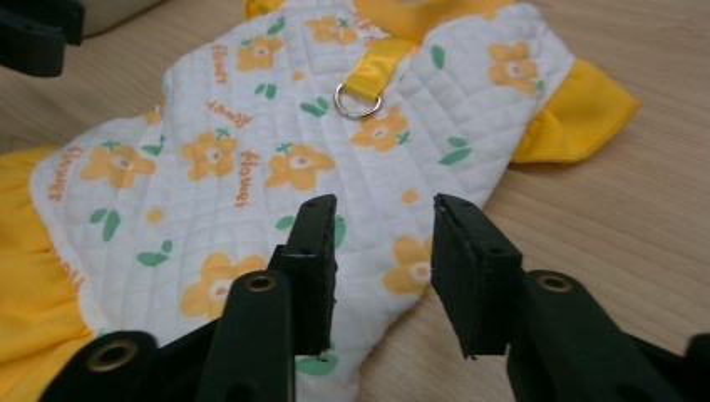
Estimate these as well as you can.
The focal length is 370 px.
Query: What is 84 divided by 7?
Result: 12
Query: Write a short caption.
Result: A robot gripper hovers over a small floral garment on a wooden surface.
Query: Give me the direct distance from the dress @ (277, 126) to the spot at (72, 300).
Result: 11.0 cm
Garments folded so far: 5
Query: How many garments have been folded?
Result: 5 garments
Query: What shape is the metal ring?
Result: D-shaped
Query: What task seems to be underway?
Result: Handling a small garment
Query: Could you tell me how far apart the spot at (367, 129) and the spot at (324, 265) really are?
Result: 11.8 cm
